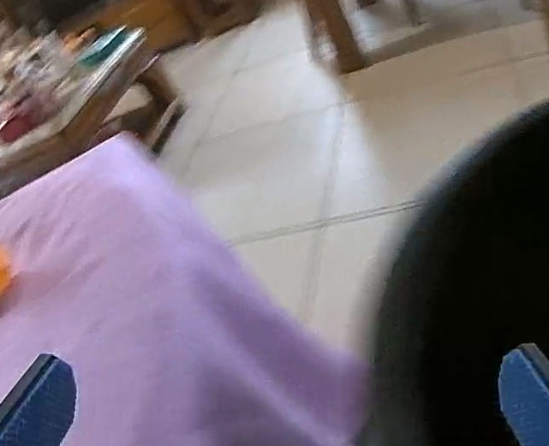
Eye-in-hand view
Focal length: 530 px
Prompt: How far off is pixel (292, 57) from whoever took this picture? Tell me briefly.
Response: From the lens, pixel (292, 57) is about 2.29 m away.

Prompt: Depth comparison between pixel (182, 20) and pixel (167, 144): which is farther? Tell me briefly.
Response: Between pixel (182, 20) and pixel (167, 144), the more distant from the lens is pixel (182, 20).

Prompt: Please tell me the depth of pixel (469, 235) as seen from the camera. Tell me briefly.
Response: From where the picture was taken, pixel (469, 235) is about 0.22 m away.

